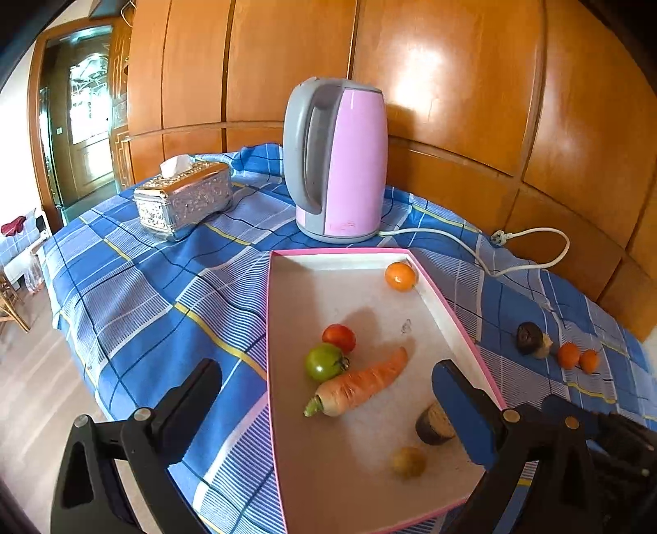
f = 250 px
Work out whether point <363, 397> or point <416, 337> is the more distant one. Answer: point <416, 337>
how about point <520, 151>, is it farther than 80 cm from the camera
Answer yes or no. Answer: no
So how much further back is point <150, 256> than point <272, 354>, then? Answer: approximately 11.5 cm
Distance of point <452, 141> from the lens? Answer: approximately 39.1 cm
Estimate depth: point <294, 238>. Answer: approximately 38.6 cm
